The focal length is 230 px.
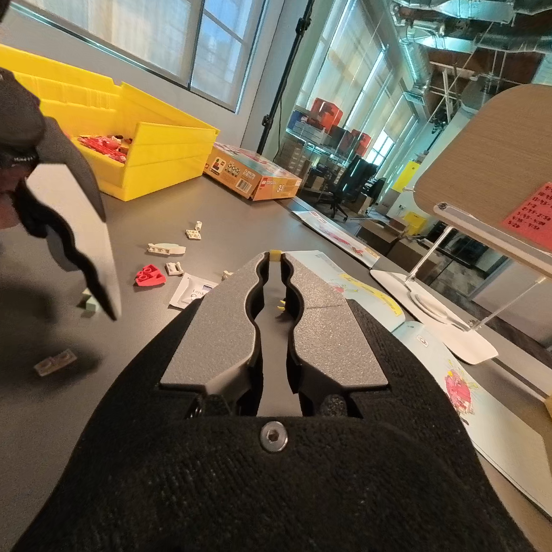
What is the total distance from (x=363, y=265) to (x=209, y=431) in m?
0.50

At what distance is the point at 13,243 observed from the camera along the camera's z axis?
0.627ft

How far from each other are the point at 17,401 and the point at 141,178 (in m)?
0.28

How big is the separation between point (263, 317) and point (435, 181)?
418mm

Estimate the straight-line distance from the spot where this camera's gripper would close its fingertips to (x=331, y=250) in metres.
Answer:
0.36

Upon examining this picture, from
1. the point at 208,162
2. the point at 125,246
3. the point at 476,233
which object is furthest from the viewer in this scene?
the point at 208,162

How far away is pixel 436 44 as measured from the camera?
3.38 m

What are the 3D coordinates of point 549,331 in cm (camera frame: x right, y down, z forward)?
(342.7, 70.0, 289.8)

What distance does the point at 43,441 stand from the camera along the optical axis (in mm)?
111

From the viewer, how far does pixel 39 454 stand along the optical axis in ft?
0.35

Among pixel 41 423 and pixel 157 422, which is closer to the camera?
pixel 157 422

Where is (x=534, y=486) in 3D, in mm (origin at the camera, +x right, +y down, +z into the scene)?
(234, 191, 210)

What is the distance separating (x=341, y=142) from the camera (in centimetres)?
431.9

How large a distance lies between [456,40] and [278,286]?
4975 millimetres

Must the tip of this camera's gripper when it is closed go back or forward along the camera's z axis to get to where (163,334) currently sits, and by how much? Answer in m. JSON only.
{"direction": "back", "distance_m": 0.073}

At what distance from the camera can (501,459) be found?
22.0cm

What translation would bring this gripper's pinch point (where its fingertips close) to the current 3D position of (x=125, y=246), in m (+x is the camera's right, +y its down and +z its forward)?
(-0.157, -0.017, 0.089)

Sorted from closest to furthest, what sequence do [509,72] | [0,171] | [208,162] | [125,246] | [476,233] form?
1. [0,171]
2. [125,246]
3. [476,233]
4. [208,162]
5. [509,72]

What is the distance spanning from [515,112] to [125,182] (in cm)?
59.9

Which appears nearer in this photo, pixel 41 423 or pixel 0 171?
pixel 41 423

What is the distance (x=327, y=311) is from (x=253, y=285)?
0.114 ft

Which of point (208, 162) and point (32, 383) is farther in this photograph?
point (208, 162)

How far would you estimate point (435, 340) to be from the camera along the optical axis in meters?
0.32

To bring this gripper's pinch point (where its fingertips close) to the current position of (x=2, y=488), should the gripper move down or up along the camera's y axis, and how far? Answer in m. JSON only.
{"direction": "down", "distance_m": 0.102}

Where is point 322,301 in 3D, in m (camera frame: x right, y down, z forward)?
(0.019, 0.010, 0.095)

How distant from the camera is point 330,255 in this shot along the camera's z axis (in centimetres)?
46.8

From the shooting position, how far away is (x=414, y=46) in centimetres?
382.8
